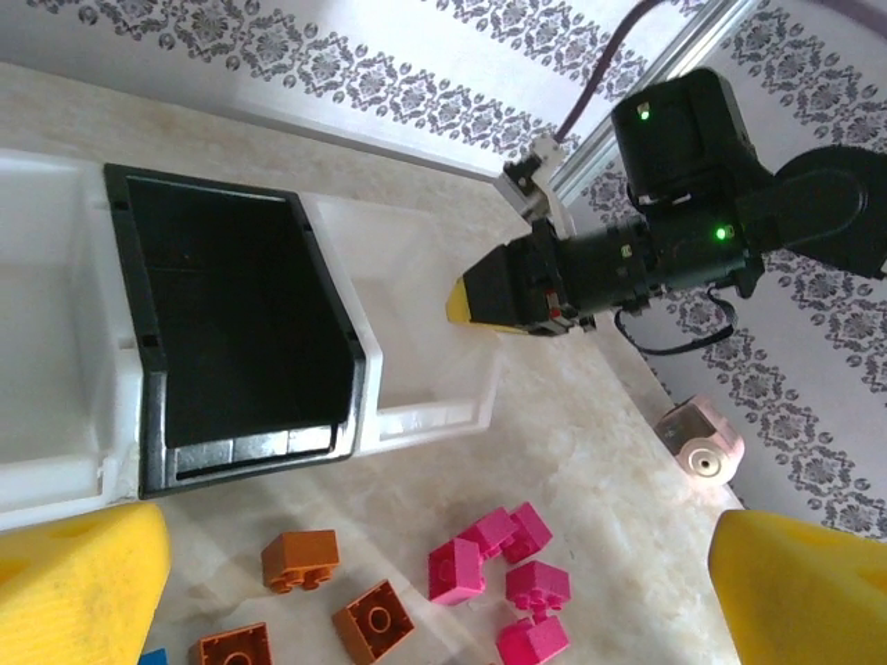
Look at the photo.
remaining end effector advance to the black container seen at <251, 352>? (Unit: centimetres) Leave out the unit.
26.5

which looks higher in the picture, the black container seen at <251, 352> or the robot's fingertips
the black container seen at <251, 352>

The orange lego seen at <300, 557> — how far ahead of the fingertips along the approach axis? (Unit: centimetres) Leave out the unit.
13.4

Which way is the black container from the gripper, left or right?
left

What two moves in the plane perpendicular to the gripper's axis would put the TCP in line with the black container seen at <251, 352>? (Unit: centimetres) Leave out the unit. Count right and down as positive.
[-13.0, 10.4]

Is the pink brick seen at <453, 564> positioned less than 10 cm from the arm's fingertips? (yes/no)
no

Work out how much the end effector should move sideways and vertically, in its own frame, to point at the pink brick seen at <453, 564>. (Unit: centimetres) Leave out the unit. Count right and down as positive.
[1.0, 20.0]

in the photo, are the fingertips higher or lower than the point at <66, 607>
higher

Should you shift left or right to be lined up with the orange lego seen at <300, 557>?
left

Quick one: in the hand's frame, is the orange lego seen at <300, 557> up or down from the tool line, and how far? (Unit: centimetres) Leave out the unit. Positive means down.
15.5

